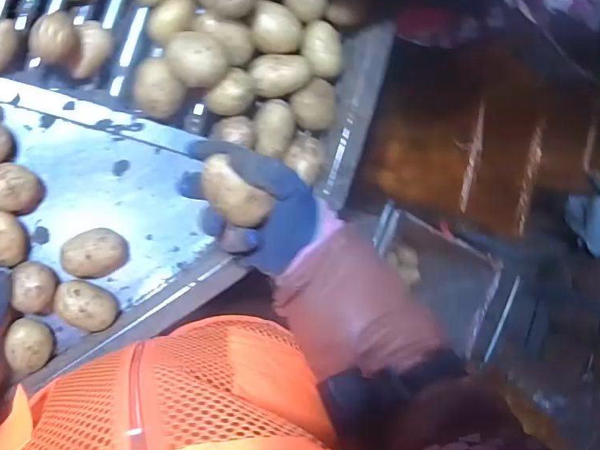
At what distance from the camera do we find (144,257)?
1.711 feet

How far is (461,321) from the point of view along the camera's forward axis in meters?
0.832

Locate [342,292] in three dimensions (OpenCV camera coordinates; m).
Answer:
(0.035, 0.052, 0.385)

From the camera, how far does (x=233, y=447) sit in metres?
0.225

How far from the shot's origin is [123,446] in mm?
225

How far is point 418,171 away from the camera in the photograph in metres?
1.083

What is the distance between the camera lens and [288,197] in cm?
39.2

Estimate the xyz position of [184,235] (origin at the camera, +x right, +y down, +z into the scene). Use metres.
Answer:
(-0.128, 0.011, 0.532)

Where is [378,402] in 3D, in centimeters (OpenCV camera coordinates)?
(6.6, 13.6, 36.1)

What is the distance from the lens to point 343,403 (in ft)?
1.158

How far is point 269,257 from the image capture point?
1.381 feet

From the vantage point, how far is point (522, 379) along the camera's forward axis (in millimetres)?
1574
